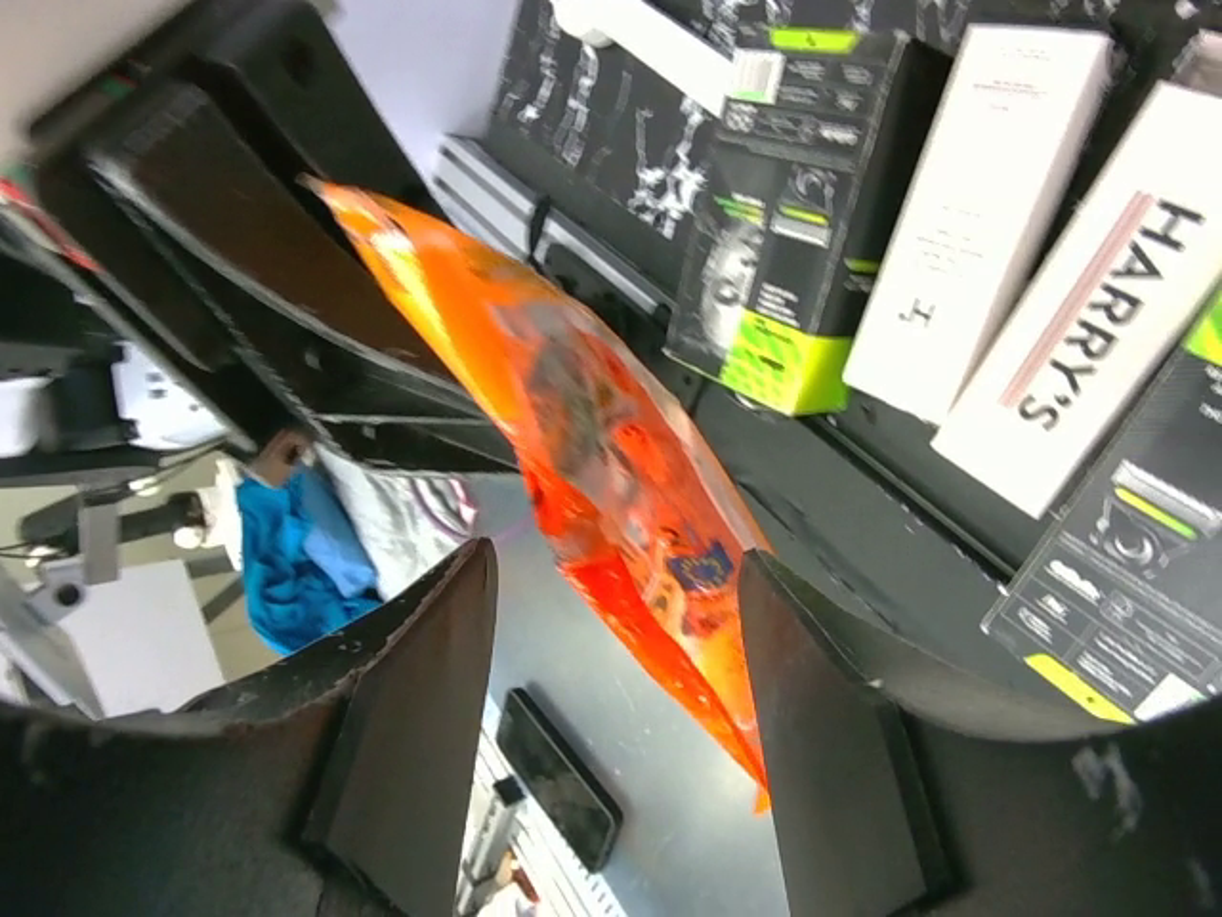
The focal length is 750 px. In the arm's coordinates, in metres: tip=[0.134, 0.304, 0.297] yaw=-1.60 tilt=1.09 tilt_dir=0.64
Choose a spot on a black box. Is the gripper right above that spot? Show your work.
Black box: at (829, 109)
Going straight down, the gripper lands at: (692, 548)
Offset right in the picture ≈ -0.103 m, after correcting for the viewing angle (in raw pixels, the point is right of the landing spot)
Offset up in the picture ≈ 0.166 m
Picture right, in the arm's axes = (cos(yaw), sin(yaw)) = (cos(-1.60), sin(-1.60)) = (-0.029, -1.000)
Picture up, in the arm's axes = (-sin(yaw), cos(yaw)) = (1.000, -0.029)
Move = offset right · picture right + offset up · picture up = -0.103 · (-0.029, -1.000) + 0.166 · (1.000, -0.029) = (0.169, 0.098) m
New position = tip + move = (0.134, 0.304) + (0.169, 0.098) = (0.303, 0.402) m
Distance to move = √(0.169² + 0.098²) = 0.195 m
Lined up (within 0.02 m)? 0.195 ≥ 0.02, so no
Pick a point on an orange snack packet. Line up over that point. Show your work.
Orange snack packet: at (646, 526)
Going straight down, the gripper lands at: (692, 548)
Offset right in the picture ≈ -0.005 m
Offset up in the picture ≈ 0.005 m
Picture right, in the arm's axes = (cos(yaw), sin(yaw)) = (cos(-1.60), sin(-1.60)) = (-0.029, -1.000)
Picture up, in the arm's axes = (-sin(yaw), cos(yaw)) = (1.000, -0.029)
Move = offset right · picture right + offset up · picture up = -0.005 · (-0.029, -1.000) + 0.005 · (1.000, -0.029) = (0.005, 0.005) m
New position = tip + move = (0.134, 0.304) + (0.005, 0.005) = (0.139, 0.309) m
Distance to move = √(0.005² + 0.005²) = 0.007 m
Lined up before the move (within 0.02 m)? 0.007 < 0.02, so yes
